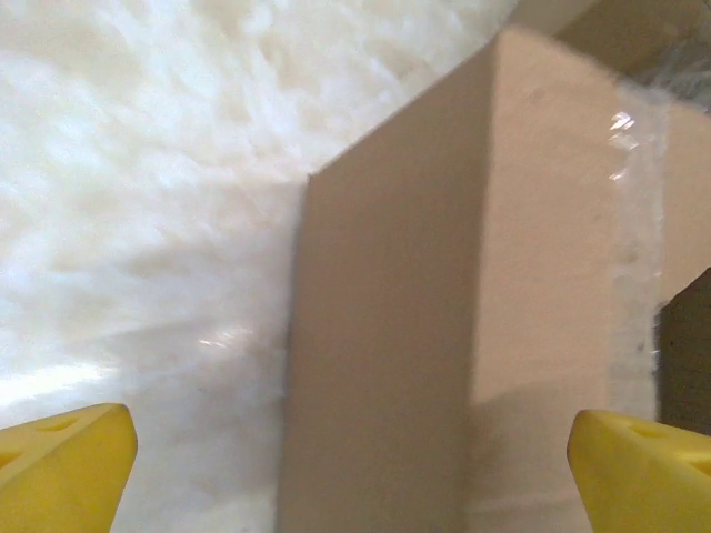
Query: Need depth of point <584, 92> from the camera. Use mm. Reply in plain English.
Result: About 122 mm.
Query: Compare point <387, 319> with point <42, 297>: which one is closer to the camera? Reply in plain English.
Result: I'd say point <387, 319>.
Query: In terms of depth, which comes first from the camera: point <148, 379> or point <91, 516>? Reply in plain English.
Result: Point <91, 516>, it seems.
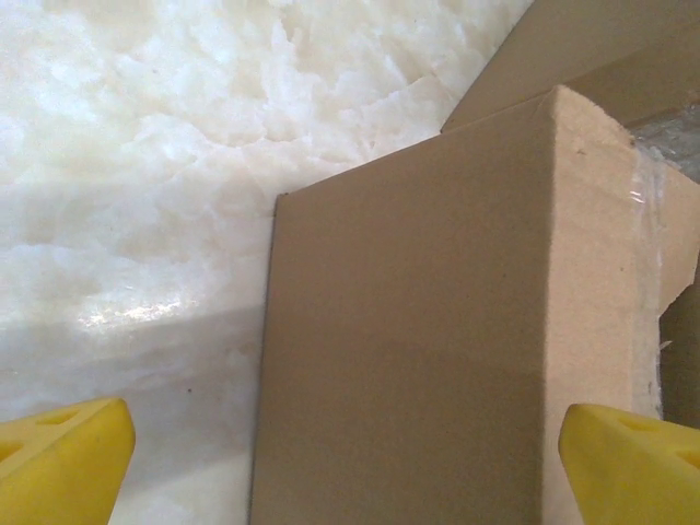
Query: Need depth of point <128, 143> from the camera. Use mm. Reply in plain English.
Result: About 207 mm.
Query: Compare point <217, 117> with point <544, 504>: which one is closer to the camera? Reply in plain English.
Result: I'd say point <544, 504>.
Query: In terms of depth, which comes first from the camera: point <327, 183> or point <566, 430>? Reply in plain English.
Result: Point <566, 430>, it seems.
